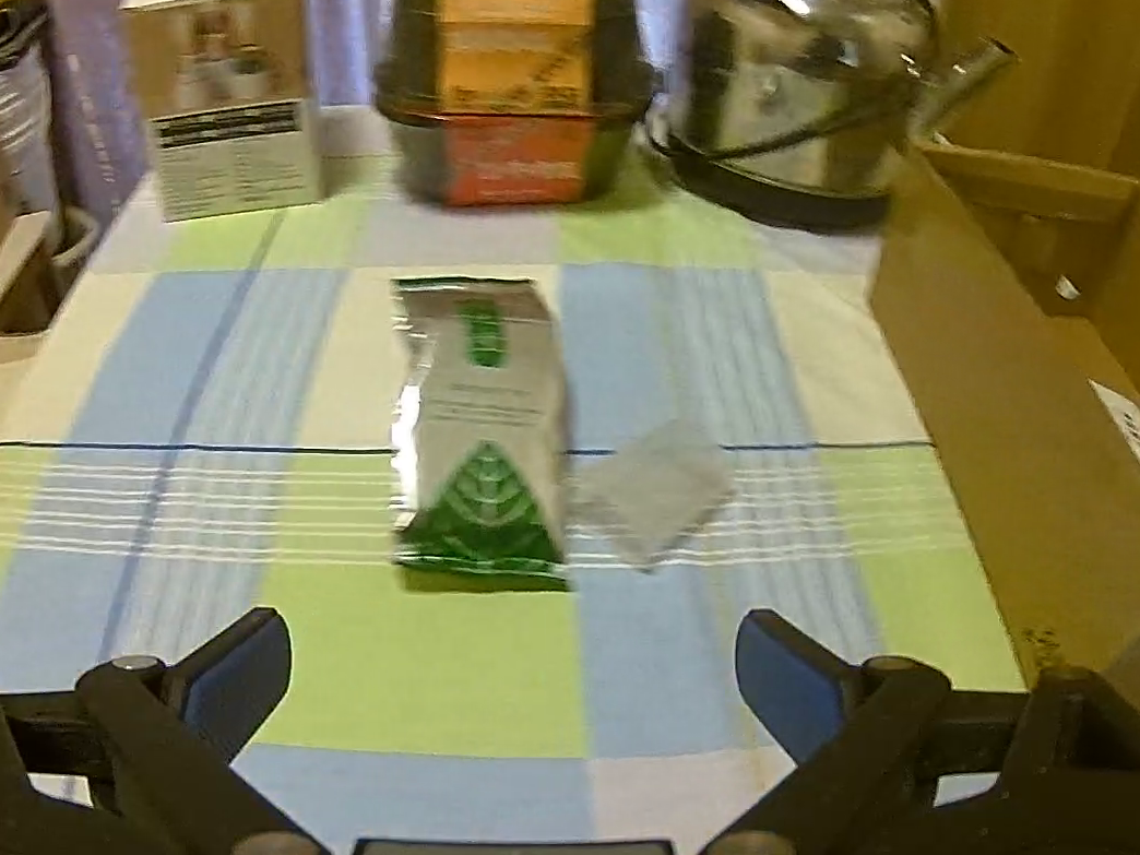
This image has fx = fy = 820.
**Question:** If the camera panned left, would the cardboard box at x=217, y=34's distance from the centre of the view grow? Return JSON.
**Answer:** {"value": "no"}

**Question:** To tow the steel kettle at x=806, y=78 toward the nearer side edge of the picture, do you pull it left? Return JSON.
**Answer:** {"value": "no"}

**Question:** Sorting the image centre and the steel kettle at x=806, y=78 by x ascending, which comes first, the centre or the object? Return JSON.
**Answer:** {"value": "the centre"}

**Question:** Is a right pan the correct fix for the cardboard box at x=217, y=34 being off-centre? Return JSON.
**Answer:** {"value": "no"}

